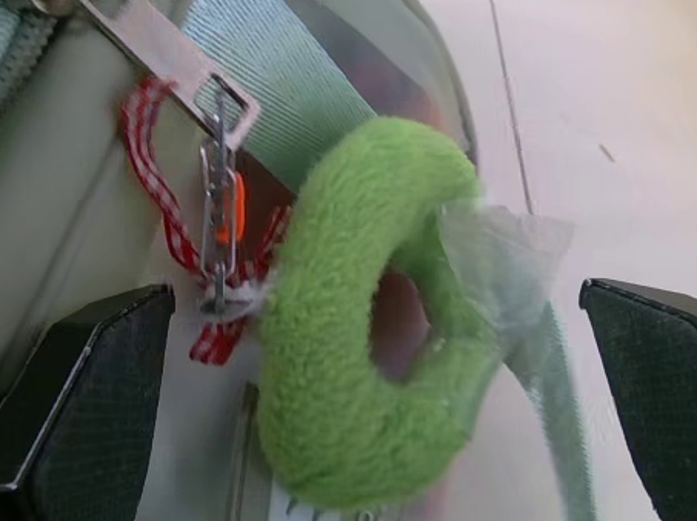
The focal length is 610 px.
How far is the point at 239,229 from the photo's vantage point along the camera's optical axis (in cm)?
11.2

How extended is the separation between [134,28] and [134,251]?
3.5 centimetres

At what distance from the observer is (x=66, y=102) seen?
0.082 metres

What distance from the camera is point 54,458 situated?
58 millimetres

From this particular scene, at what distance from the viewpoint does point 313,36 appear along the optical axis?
13.1 cm

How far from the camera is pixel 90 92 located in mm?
85

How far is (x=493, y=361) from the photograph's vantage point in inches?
4.42

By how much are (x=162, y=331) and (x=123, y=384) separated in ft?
0.053

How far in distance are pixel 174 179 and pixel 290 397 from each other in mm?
44

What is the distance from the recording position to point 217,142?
103 mm

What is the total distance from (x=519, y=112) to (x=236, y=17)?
0.208 metres

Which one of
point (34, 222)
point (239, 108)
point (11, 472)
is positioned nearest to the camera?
point (11, 472)

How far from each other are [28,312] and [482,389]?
74mm

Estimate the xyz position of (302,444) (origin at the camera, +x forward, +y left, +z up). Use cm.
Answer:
(8.8, 0.7, -2.7)

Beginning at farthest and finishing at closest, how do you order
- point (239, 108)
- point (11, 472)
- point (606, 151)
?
point (606, 151), point (239, 108), point (11, 472)

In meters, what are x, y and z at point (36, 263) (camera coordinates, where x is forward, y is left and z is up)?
(0.078, 0.041, 0.000)

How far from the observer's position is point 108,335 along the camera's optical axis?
71mm

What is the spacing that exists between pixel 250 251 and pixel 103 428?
0.175 feet

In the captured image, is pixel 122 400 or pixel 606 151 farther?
pixel 606 151

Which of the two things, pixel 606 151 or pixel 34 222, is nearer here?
pixel 34 222

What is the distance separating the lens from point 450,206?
0.112 m

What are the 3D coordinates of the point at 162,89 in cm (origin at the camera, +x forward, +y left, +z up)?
(9.6, 3.0, 2.7)
